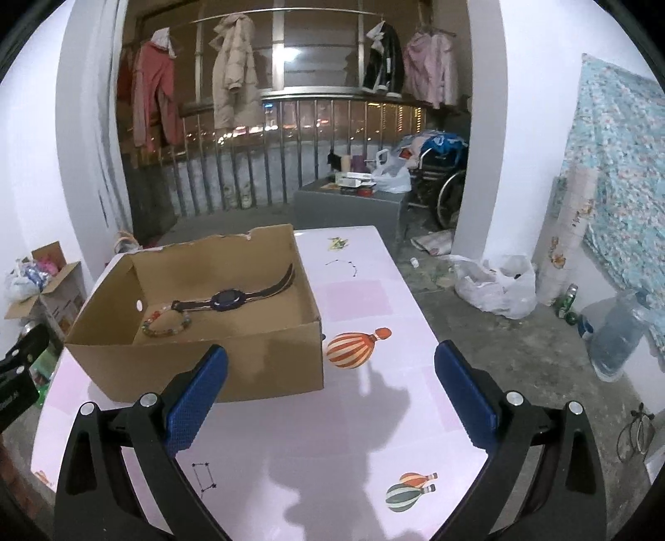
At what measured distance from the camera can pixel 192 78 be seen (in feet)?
5.181

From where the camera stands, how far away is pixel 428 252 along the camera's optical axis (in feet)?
4.924

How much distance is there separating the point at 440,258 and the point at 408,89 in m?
1.483

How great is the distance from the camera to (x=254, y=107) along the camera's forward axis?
1442 millimetres

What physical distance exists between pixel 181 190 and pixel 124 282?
218.3 cm

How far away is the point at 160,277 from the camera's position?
0.370 meters

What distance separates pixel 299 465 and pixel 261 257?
30.4 centimetres

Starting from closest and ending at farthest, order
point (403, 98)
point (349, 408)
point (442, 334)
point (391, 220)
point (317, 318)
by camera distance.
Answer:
point (317, 318) → point (349, 408) → point (442, 334) → point (391, 220) → point (403, 98)

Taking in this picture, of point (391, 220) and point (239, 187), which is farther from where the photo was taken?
point (239, 187)

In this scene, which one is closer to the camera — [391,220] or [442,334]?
[442,334]

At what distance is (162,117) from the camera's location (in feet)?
4.584

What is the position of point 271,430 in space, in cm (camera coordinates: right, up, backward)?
(-6.2, -16.3, -22.8)

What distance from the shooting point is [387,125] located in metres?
2.006

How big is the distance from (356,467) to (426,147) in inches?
66.44

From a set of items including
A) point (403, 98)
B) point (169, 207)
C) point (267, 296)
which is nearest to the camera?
point (267, 296)

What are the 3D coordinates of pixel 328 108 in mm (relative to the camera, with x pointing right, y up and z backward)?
(-15, 1443, -1870)

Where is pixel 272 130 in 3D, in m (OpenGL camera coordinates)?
(-0.499, 1.261, -1.921)

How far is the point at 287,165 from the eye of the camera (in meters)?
2.115

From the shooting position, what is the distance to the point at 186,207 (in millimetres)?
2130

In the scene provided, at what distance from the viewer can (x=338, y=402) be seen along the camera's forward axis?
26.0 cm

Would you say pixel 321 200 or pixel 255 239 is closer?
pixel 255 239

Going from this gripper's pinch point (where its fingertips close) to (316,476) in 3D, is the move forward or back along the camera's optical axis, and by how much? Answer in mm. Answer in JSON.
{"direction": "forward", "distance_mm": 58}

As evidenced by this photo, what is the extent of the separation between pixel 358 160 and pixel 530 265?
107.1 centimetres

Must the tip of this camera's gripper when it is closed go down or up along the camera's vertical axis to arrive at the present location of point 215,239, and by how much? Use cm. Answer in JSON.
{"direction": "up", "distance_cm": 9.2}

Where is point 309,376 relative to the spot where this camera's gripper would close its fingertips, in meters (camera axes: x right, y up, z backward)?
(-0.023, -0.067, -0.118)

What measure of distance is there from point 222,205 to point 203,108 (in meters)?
0.952

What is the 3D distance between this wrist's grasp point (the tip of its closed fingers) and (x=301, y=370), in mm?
126
